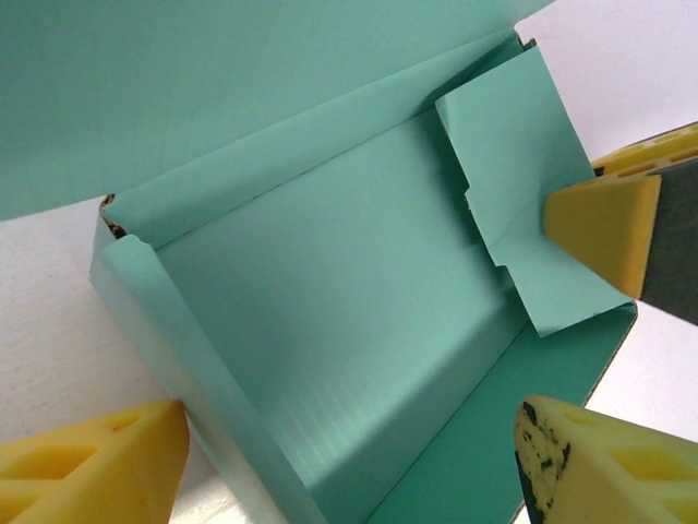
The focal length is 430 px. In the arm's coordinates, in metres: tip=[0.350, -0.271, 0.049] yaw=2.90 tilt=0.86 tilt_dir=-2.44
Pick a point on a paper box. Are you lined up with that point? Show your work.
Paper box: pixel (350, 321)
Spot straight below the gripper: (276, 401)
Error right in the image: about 0.024 m
Error up in the image: about 0.023 m
Image right, in the arm's axes = (cos(yaw), sin(yaw)) = (cos(2.90), sin(2.90)) = (-0.971, 0.239)
Image up, in the arm's axes = (-sin(yaw), cos(yaw)) = (-0.239, -0.971)
Move = error right * image right + error up * image up = 0.024 * (-0.971, 0.239) + 0.023 * (-0.239, -0.971) = (-0.029, -0.017) m
Target = tip + move = (0.350, -0.271) + (-0.029, -0.017) = (0.321, -0.288) m
Distance to move = sqrt((-0.029)^2 + (-0.017)^2) = 0.034 m
Lined up (within 0.02 m)? 0.034 >= 0.02, so no
